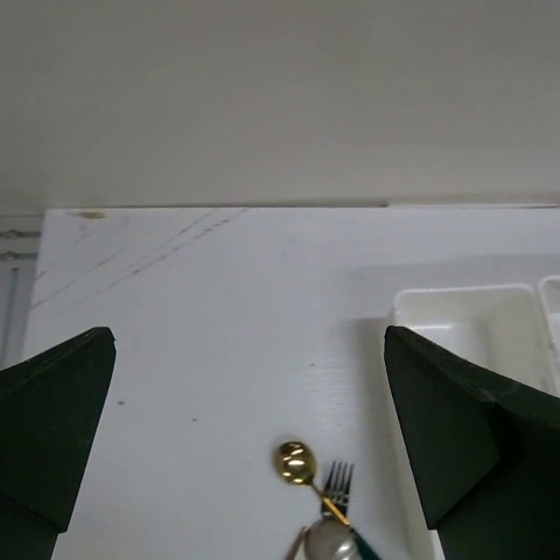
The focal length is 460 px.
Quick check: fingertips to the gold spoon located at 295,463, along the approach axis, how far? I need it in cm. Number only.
6.8

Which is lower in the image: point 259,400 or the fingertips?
point 259,400

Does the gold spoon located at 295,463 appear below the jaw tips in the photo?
yes

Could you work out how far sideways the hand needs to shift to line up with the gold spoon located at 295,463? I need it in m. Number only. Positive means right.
+0.038

